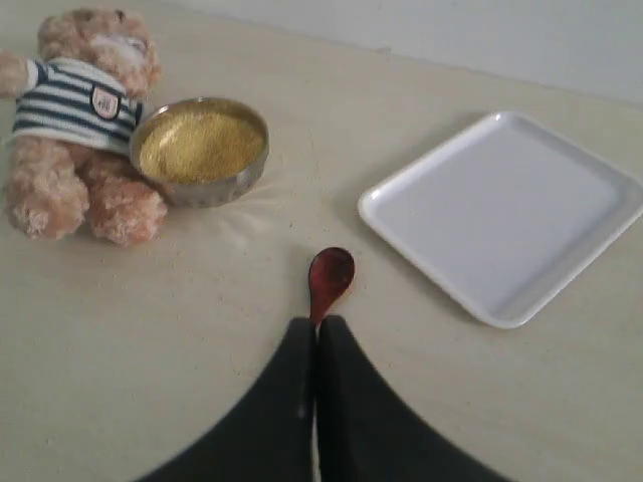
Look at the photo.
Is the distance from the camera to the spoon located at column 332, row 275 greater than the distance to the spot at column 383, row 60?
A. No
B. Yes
A

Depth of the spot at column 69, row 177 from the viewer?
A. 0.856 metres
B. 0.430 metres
B

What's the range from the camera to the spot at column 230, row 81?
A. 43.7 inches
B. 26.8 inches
B

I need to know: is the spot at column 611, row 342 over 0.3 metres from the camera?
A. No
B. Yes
B

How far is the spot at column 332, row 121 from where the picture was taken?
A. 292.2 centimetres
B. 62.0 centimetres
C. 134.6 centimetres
B

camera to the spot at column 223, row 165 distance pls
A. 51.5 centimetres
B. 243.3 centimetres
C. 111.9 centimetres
A

